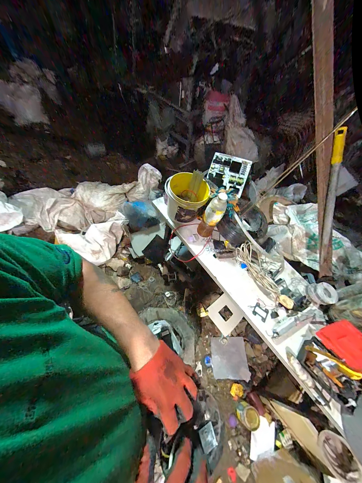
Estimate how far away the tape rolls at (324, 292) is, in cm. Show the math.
Opposite edges: (306, 293), (337, 293)
Actual size ~ 14.8 cm
Apparent size = 337 - 306 = 31 px
Focal length ~ 160 px
Depth = focal length * actual size / apparent size = 160 * 14.8 / 31 = 76.4 cm
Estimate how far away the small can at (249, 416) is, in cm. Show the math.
Opposite edges: (237, 402), (259, 427)
Actual size ~ 20.0 cm
Apparent size = sqrt((259 - 237)**2 + (427 - 402)**2) = 33 px
Depth = focal length * actual size / apparent size = 160 * 20.0 / 33 = 97.0 cm
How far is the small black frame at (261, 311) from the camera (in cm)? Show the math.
Opposite edges: (252, 306), (267, 317)
Actual size ~ 8.1 cm
Apparent size = sqrt((267 - 252)**2 + (317 - 306)**2) = 19 px
Depth = focal length * actual size / apparent size = 160 * 8.1 / 19 = 68.2 cm
